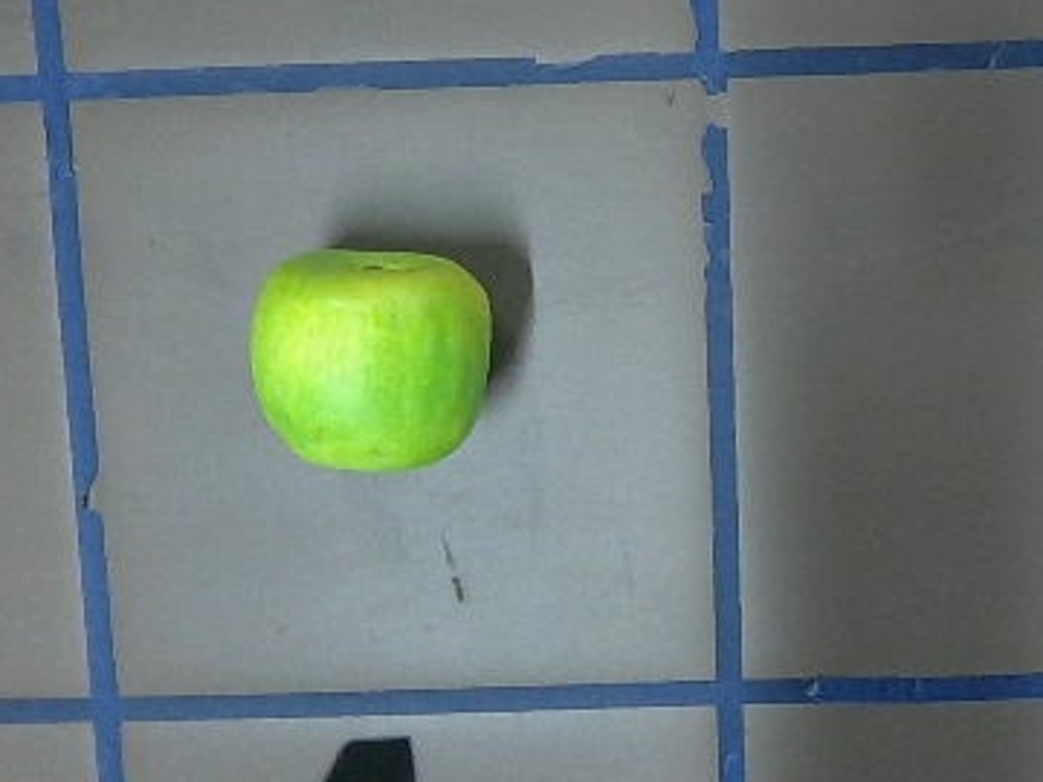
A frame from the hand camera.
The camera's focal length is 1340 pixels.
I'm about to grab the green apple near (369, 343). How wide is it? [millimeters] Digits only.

74

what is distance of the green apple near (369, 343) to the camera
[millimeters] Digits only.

421

